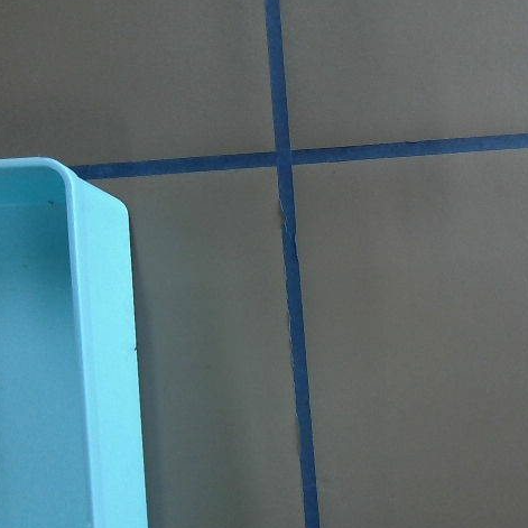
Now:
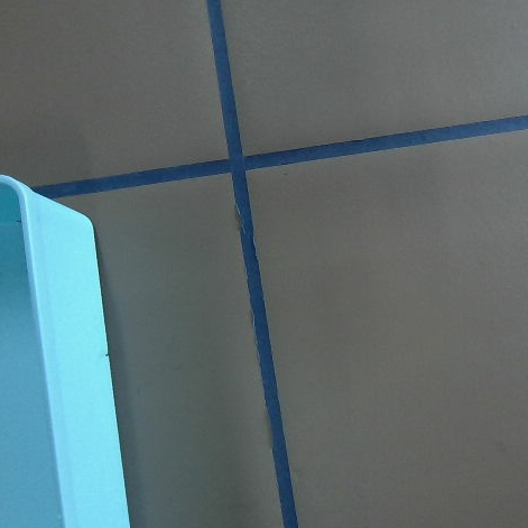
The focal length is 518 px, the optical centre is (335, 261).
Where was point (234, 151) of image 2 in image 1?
[282, 144]
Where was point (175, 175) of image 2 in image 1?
[218, 165]
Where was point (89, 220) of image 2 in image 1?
[124, 205]
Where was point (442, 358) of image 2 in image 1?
[481, 375]
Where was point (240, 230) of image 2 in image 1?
[282, 227]
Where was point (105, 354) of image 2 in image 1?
[134, 349]
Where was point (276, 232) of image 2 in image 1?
[319, 232]
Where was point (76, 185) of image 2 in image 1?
[113, 167]
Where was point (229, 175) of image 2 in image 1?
[274, 169]
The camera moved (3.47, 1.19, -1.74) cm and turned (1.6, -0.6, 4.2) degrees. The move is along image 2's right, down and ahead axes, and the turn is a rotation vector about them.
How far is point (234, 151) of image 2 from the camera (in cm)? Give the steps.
Match in image 1: (282, 144)
Lens distortion: small
Without the rotation = (282, 144) rotated by (-1.6, 0.6, -4.2) degrees = (280, 163)
Disparity in x = 280 - 234 = 46 px
Pixels from centre = 280 - 335 = -55 px
Depth = (focal length · move right - pixels from centre · move ahead) / disparity = (518 · 3.47 - (-55) · (-1.74)) / 46 = (1797.46 - 95.7) / 46 = 1701.76 / 46 = 37.0 cm
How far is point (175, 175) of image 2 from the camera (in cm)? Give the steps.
Match in image 1: (218, 165)
Lens distortion: small
Without the rotation = (218, 165) rotated by (-1.6, 0.6, -4.2) degrees = (218, 189)
Disparity in x = 218 - 175 = 43 px
Pixels from centre = 218 - 335 = -117 px
Depth = (focal length · move right - pixels from centre · move ahead) / disparity = (518 · 3.47 - (-117) · (-1.74)) / 43 = (1797.46 - 203.58) / 43 = 1593.88 / 43 = 37.1 cm
